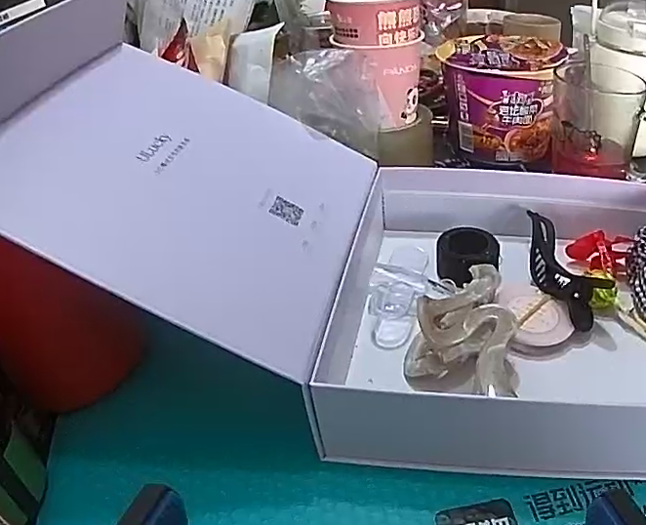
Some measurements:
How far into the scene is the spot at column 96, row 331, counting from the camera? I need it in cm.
Approximately 34.5 cm.
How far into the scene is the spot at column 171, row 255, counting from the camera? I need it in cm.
Approximately 29.4 cm.
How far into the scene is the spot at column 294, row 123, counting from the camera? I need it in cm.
Approximately 43.3 cm.
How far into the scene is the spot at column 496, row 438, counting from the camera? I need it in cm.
Approximately 26.9 cm.
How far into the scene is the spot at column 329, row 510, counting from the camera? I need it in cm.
Approximately 28.0 cm.
